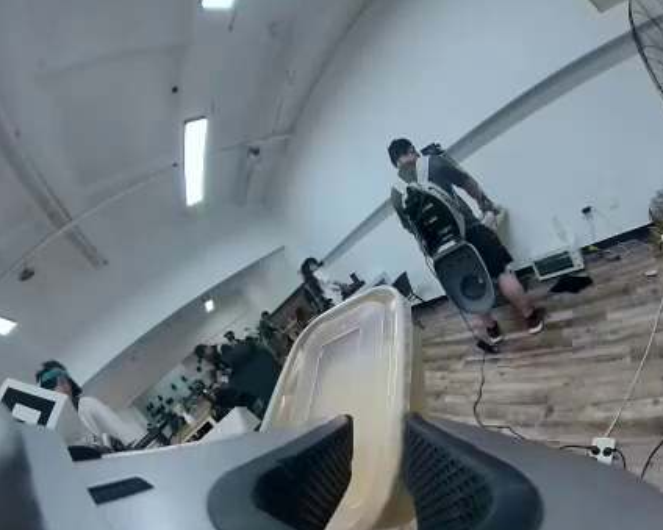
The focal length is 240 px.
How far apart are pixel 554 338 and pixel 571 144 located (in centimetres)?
169.0

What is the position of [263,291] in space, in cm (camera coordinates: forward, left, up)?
(517.6, 147.2, -55.1)

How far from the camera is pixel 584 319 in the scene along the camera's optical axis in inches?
41.84

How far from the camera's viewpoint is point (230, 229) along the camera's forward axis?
473.0 cm

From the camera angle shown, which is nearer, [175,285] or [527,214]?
[527,214]

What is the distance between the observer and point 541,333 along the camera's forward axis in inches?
50.73

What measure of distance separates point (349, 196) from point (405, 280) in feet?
4.895

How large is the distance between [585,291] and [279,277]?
5188 millimetres

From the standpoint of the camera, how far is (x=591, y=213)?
4.704 ft

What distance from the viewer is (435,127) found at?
88.27 inches

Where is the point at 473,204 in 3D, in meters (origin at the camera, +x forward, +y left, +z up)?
(2.327, -1.502, 0.707)

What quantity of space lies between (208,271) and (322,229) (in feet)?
7.246

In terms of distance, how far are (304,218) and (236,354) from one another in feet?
9.819

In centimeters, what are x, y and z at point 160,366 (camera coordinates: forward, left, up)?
(390.7, 328.2, -176.5)

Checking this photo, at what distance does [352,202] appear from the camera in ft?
11.712

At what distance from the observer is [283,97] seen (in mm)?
3056

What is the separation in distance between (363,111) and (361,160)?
2.009 feet

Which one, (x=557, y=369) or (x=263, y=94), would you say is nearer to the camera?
(x=557, y=369)

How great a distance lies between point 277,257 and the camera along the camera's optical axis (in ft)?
18.102

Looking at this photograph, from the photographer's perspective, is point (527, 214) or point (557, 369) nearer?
point (557, 369)

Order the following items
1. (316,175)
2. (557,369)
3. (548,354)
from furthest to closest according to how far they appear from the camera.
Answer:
(316,175), (548,354), (557,369)

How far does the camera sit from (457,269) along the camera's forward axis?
1.474m

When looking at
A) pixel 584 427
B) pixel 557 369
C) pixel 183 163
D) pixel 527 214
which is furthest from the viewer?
pixel 183 163
